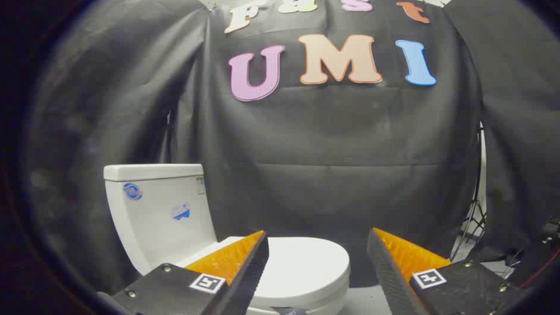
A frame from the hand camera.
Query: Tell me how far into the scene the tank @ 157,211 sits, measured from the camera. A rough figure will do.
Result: 17 in
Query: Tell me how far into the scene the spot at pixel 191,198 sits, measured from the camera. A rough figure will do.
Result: 23 in
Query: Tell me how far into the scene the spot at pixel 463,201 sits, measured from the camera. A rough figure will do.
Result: 23 in
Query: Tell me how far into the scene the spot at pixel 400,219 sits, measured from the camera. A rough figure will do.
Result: 26 in
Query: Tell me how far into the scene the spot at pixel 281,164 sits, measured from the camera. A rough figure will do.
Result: 33 in
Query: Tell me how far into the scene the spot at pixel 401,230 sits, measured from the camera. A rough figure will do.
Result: 26 in
